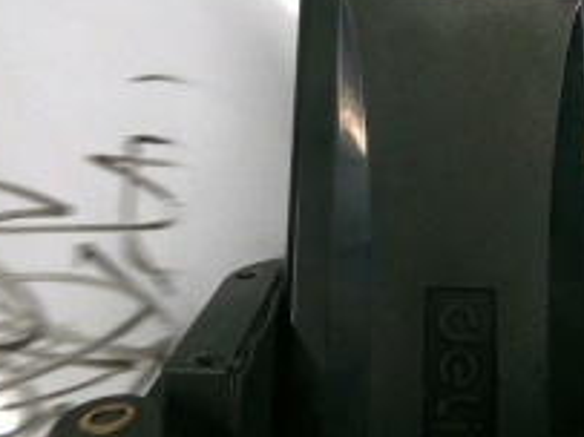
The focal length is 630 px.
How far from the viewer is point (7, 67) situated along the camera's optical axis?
0.124 meters

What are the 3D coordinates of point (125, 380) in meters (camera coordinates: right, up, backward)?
(-0.028, -0.028, -0.111)

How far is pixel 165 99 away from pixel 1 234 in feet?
0.122

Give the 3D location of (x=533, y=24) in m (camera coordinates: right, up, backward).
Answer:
(0.031, 0.025, -0.079)

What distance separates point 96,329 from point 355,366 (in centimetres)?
5.7

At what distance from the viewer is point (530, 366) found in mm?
70

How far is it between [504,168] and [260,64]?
0.063 m

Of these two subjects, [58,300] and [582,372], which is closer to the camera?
[582,372]

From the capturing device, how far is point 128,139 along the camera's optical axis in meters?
0.121

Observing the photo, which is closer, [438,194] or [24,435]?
[438,194]

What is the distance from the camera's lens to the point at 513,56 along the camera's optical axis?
0.257 ft

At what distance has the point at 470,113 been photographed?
0.077 m

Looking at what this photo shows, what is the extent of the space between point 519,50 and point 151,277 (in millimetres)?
73

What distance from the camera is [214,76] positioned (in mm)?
124

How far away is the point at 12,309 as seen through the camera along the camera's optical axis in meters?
0.114

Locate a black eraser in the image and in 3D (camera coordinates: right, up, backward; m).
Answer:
(461, 271), at (0.020, -0.006, -0.073)

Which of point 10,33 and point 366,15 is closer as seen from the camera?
point 366,15

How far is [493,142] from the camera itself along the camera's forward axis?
76mm
